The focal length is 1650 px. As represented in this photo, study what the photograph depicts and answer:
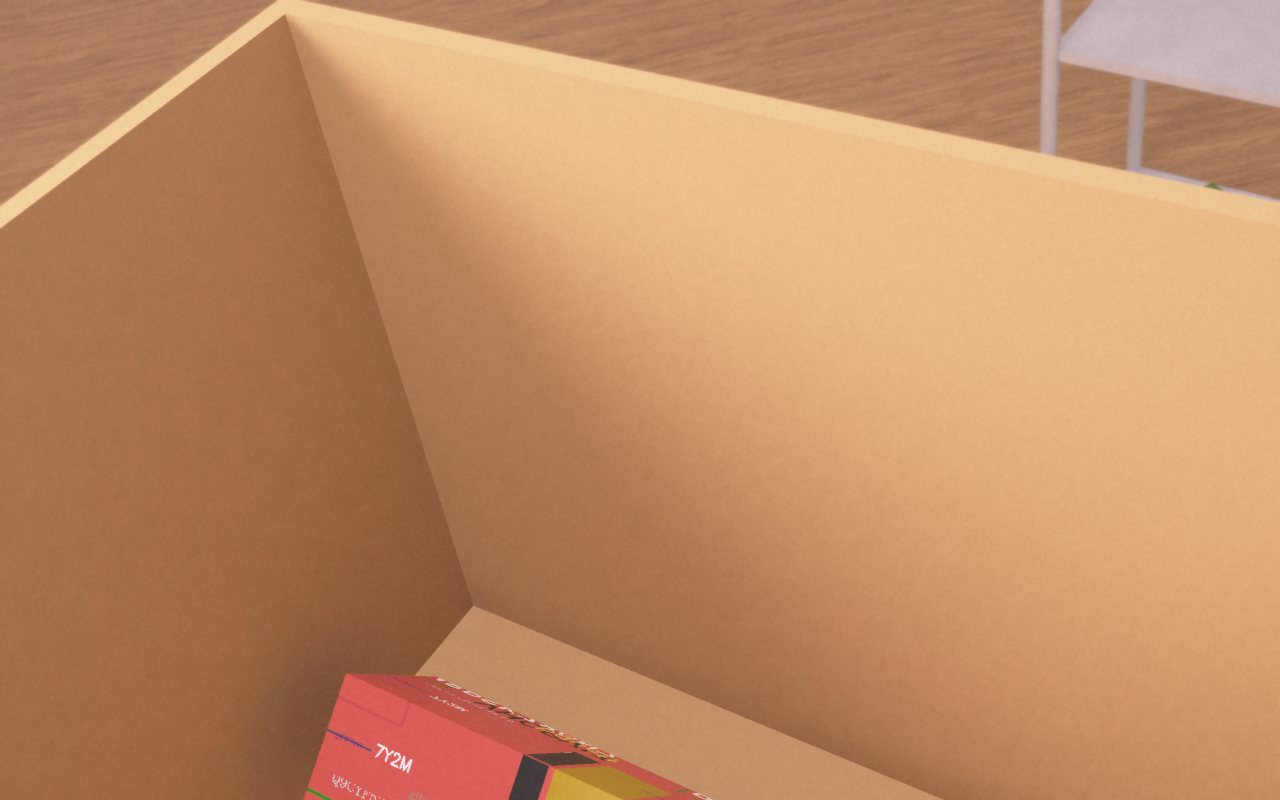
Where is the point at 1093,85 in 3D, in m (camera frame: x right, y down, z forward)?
(0.598, -0.415, 2.178)

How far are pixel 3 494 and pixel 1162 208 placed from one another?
0.248 meters

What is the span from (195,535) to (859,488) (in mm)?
167

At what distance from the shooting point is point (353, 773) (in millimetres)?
442

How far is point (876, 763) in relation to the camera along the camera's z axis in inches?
18.39

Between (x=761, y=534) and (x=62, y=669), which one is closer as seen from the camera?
(x=62, y=669)

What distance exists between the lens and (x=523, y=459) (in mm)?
465

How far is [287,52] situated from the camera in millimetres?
398

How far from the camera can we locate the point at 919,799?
1.514 ft

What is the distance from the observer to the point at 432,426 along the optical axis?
48.0 cm

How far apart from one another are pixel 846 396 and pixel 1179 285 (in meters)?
0.090

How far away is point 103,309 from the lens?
37.1cm

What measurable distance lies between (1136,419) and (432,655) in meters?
0.267

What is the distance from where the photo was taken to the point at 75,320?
1.199 ft

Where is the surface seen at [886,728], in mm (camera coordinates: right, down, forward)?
(68, 90, 453)

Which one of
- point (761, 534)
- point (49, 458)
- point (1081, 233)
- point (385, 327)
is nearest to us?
point (1081, 233)

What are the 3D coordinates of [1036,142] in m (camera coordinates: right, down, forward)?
(0.504, -0.328, 2.102)

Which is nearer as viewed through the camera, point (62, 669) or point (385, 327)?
point (62, 669)

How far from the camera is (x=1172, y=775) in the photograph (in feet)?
1.306

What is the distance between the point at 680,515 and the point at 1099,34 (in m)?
1.387

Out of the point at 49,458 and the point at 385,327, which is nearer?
the point at 49,458

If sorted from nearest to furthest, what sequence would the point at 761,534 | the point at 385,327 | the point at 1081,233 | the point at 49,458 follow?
the point at 1081,233, the point at 49,458, the point at 761,534, the point at 385,327

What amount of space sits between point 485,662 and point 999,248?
10.12 inches
